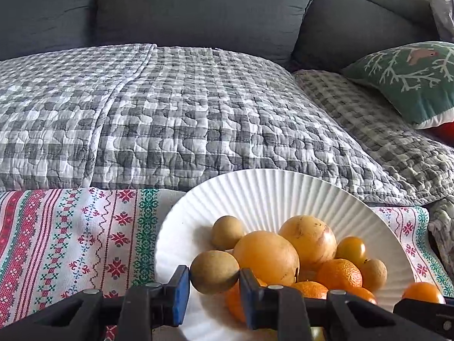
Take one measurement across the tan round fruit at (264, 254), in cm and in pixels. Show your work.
Actual size ≈ 4.7 cm
Edge pixels: (241, 239), (297, 275)
Size in the image = √((297 − 241)² + (275 − 239)²) = 67 px
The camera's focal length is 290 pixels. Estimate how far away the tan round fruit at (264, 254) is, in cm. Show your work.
Distance from the camera = focal length × actual size ÷ size in the image = 290 × 4.7 ÷ 67 = 20.3 cm
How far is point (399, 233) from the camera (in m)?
0.27
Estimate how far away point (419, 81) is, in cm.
34.9
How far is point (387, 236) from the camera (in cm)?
22.8
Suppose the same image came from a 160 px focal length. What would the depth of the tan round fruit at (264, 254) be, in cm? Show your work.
Distance from the camera = focal length × actual size ÷ size in the image = 160 × 4.7 ÷ 67 = 11.2 cm
